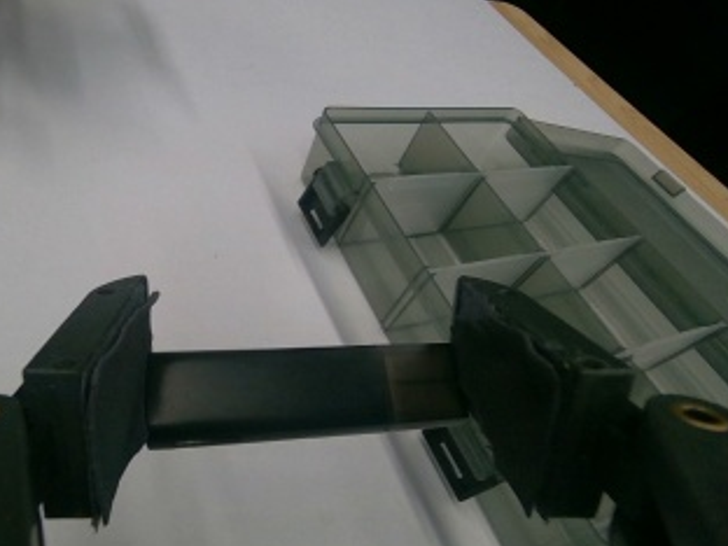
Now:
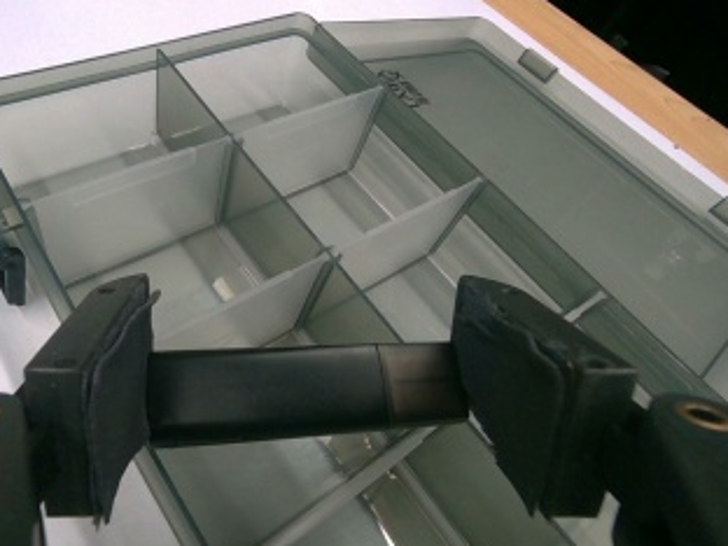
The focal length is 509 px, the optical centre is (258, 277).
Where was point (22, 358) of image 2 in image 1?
[320, 277]
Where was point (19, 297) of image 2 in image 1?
[324, 242]
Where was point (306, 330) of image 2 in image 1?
hidden
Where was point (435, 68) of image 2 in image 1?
[588, 168]
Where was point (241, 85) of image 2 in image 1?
[461, 147]
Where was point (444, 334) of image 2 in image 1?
hidden
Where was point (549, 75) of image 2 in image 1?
[677, 192]
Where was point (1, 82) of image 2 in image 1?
[344, 110]
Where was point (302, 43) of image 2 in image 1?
[507, 128]
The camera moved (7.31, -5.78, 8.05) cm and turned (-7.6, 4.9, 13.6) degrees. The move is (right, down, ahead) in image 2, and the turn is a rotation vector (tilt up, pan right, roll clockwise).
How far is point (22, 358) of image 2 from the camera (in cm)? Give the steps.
Match in image 1: (320, 277)
Lens distortion: small
Corrected for the turn = (320, 277) rotated by (7.6, -4.9, -13.6) degrees = (267, 200)
Shift in x = 267 - 22 = 245 px
Pixels from centre = 267 - 258 = 9 px
Depth = (focal length · move right - pixels from centre · move ahead) / shift = (509 · 7.31 - 9 · 8.05) / 245 = (3720.79 - 72.45) / 245 = 3648.34 / 245 = 14.9 cm
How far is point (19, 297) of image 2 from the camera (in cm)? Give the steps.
Match in image 1: (324, 242)
Lens distortion: small
Corrected for the turn = (324, 242) rotated by (7.6, -4.9, -13.6) degrees = (263, 165)
Shift in x = 263 - 19 = 244 px
Pixels from centre = 263 - 258 = 5 px
Depth = (focal length · move right - pixels from centre · move ahead) / shift = (509 · 7.31 - 5 · 8.05) / 244 = (3720.79 - 40.25) / 244 = 3680.54 / 244 = 15.1 cm
